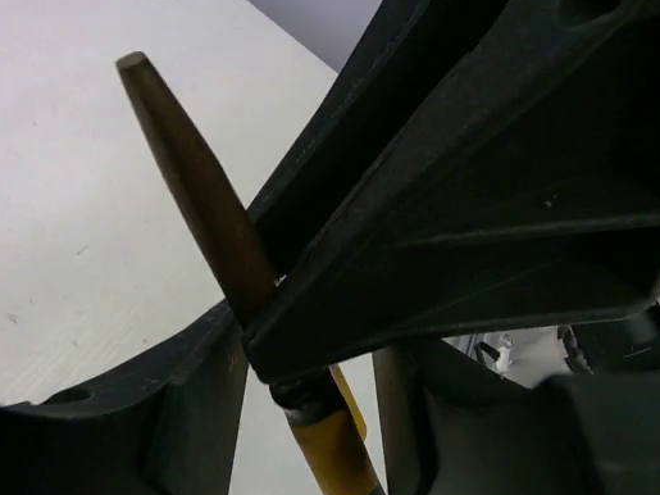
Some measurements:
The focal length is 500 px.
the spot at pixel [262, 485] z-depth ... 313 mm.
the spot at pixel [256, 309] camera range ... 94 mm.
the spot at pixel [364, 352] range from camera ... 98 mm.
the spot at pixel [58, 90] depth estimate ... 399 mm.
